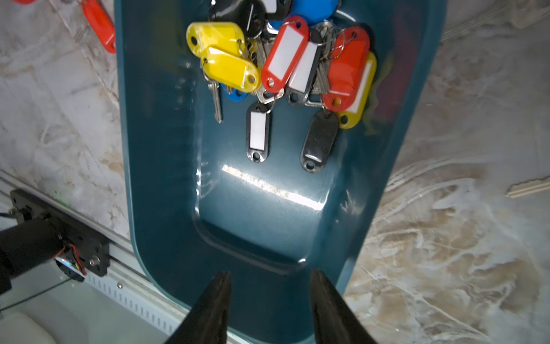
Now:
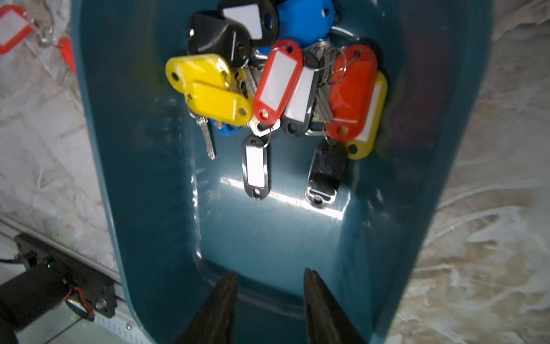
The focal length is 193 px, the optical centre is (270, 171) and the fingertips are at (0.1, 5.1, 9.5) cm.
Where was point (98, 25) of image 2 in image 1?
out of view
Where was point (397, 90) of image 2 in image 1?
[383, 69]
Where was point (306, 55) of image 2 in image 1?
[312, 32]
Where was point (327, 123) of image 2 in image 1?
[324, 94]
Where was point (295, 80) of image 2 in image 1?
[300, 54]
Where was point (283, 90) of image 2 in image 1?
[289, 61]
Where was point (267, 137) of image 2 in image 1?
[271, 104]
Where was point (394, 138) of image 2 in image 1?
[377, 111]
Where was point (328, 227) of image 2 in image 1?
[317, 191]
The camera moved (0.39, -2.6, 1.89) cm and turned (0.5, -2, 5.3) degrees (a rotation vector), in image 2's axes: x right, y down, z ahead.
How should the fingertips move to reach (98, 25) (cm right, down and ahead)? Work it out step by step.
Same point in image 1: out of view, so can't triangulate
Estimated depth ≈ 9.4 cm
Right of the camera ≈ -8.4 cm
Down from the camera ≈ -6.6 cm
Offset = (right, down, depth) - fingertips = (-8.4, -6.6, 9.4) - (0.1, 5.1, 9.5) = (-8.5, -11.7, -0.1) cm
Between the fingers? no
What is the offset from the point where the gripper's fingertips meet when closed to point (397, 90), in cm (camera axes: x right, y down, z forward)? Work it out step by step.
Same point in image 1: (383, 69)
Lens distortion: small, but non-square pixels can throw off triangulation
Estimated depth ≈ 9.8 cm
Right of the camera ≈ 6.4 cm
Down from the camera ≈ -3.8 cm
Offset = (right, down, depth) - fingertips = (6.4, -3.8, 9.8) - (0.1, 5.1, 9.5) = (6.3, -8.9, 0.3) cm
Between the fingers? no
